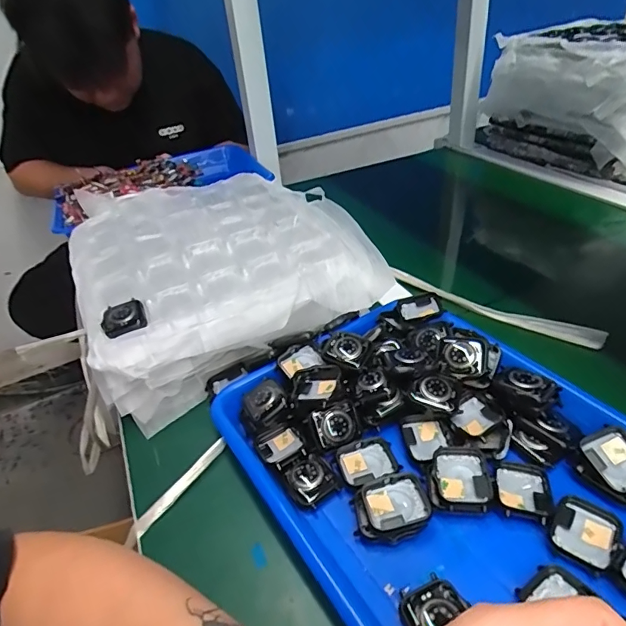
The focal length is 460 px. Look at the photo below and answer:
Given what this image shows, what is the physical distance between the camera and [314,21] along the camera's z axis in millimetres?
1030

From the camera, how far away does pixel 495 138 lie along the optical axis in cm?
89.7

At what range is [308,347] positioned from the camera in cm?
43.2

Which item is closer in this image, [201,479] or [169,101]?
[201,479]

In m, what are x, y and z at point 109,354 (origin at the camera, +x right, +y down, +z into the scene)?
(-0.179, 0.036, 0.403)

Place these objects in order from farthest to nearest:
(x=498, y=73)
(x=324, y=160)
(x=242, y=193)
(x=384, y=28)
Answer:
(x=324, y=160) > (x=384, y=28) > (x=498, y=73) > (x=242, y=193)

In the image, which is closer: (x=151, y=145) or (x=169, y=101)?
(x=169, y=101)

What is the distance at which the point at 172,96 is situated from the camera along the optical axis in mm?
901

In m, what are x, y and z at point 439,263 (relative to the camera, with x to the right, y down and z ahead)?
(0.304, -0.120, 1.103)

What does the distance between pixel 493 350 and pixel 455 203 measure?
675 mm

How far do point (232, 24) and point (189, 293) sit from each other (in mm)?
440

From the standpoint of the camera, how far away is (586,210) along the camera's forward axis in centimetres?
76.5

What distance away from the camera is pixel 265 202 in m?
0.61

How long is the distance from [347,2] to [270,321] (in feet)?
3.17

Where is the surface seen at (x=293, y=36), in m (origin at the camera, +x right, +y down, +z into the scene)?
(-0.044, -0.622, 1.029)

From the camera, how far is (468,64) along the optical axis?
84.0 cm

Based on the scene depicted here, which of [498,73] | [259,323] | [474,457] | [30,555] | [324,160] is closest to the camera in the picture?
[30,555]

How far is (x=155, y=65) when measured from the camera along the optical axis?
2.523 feet

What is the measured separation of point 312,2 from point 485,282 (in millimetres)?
722

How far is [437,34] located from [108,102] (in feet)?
3.11

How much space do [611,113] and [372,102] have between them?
2.966 ft

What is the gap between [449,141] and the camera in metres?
0.96
